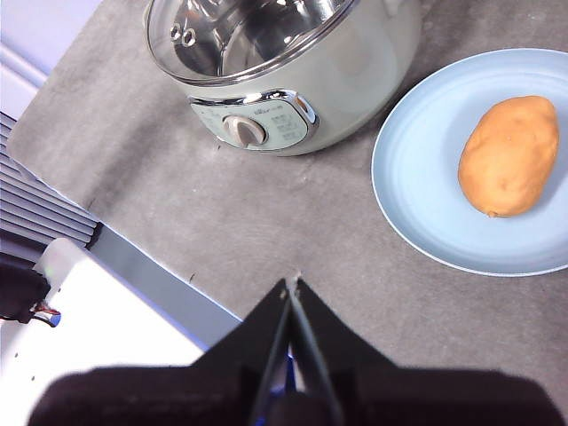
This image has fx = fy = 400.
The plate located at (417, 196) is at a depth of 14in.
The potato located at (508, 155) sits 11in from the camera.
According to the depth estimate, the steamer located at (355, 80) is 13in from the camera.
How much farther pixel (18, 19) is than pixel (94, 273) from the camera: 25in.
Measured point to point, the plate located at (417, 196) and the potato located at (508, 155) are 3in apart.
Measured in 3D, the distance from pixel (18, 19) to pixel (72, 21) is 6in.
